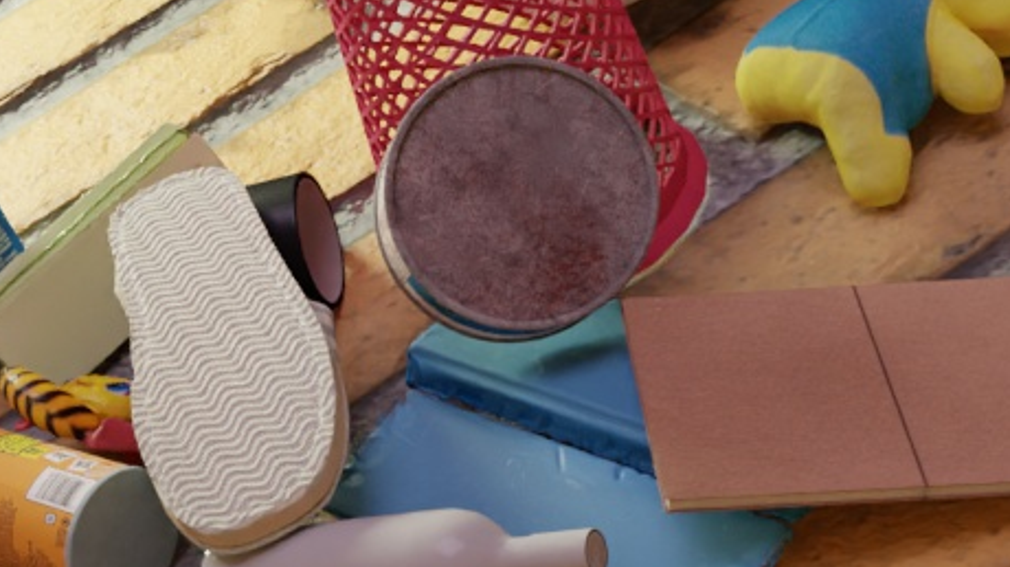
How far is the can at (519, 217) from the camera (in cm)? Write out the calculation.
Edges: (517, 56), (517, 342)
True size ~ 13.6 cm
Size in pixels = 342 - 56 = 286 px
Focal length ~ 2010 px
Depth = focal length * true size / size in pixels = 2010 * 13.6 / 286 = 95.6 cm
